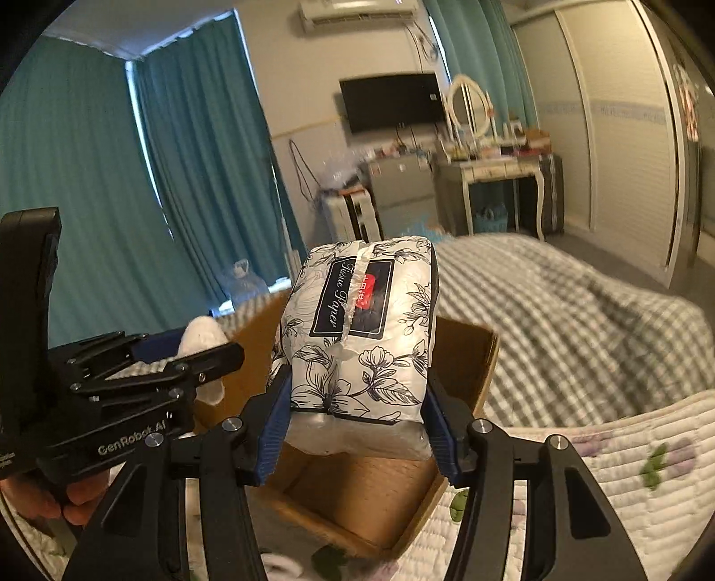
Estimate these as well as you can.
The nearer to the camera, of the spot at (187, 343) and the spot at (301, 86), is the spot at (187, 343).
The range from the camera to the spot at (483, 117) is 1.65 m.
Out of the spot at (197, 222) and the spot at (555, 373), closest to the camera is the spot at (555, 373).
